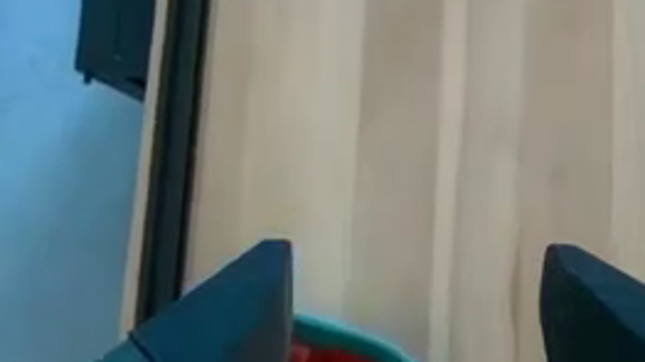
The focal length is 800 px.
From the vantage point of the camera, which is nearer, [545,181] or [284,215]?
[545,181]

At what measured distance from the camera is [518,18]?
0.45 m

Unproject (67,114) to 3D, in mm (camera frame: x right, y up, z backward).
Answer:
(-477, 126, -1509)

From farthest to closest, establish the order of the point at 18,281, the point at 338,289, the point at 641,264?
the point at 18,281 > the point at 338,289 > the point at 641,264

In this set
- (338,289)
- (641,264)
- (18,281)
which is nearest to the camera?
(641,264)

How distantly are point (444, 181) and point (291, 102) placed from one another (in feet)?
0.34

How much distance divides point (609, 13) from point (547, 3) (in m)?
0.04

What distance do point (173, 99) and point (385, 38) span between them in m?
0.14

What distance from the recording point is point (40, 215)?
148.5 cm

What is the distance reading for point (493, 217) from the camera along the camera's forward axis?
44.0 cm

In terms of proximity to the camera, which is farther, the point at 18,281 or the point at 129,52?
the point at 18,281

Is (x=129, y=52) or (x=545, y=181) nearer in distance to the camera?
(x=545, y=181)

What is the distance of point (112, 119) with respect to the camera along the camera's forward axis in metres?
1.48

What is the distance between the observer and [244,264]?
95mm

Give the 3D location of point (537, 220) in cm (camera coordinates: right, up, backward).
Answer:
(11.8, -2.1, -43.4)

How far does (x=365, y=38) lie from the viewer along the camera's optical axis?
477mm

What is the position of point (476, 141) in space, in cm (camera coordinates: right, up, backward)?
(8.7, 2.3, -45.0)

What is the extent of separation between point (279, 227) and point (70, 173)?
110.1cm

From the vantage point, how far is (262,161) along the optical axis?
482 millimetres

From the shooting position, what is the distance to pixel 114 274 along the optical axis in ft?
4.64

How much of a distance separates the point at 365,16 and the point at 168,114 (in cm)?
13.5

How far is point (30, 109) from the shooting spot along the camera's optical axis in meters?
1.54

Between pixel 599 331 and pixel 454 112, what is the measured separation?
37.7cm
